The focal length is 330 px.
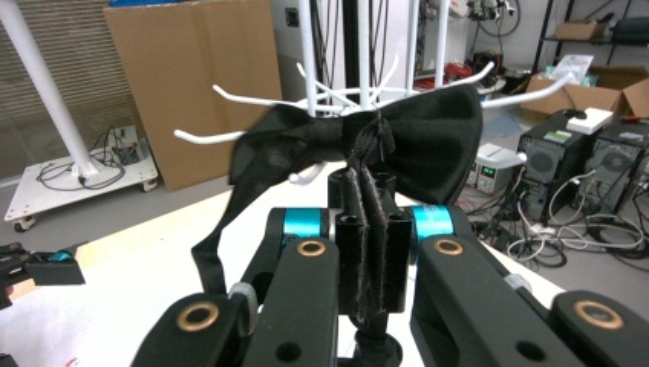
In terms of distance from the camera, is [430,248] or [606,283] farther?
[606,283]

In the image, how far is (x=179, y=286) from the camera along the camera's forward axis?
1.194 ft

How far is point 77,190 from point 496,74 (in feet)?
10.73

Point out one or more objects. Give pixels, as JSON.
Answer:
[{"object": "black bow tie", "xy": [360, 146]}]

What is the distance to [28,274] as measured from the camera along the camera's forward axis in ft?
0.90

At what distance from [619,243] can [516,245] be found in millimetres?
370

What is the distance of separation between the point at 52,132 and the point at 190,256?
2273 millimetres

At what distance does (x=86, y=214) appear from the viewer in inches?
66.43

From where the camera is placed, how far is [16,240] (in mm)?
1544

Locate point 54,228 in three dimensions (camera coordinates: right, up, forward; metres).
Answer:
(-1.309, -0.216, 1.603)

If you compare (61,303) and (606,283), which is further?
(606,283)

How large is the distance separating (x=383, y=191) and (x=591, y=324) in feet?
0.18

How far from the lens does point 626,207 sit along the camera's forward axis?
4.651 ft

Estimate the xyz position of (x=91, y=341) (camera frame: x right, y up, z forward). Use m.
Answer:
(-0.220, -0.150, 0.312)

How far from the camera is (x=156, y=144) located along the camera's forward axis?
170.7 centimetres

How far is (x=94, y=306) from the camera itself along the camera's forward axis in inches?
13.75

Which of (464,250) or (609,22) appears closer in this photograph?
(464,250)

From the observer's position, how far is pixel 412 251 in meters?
0.09
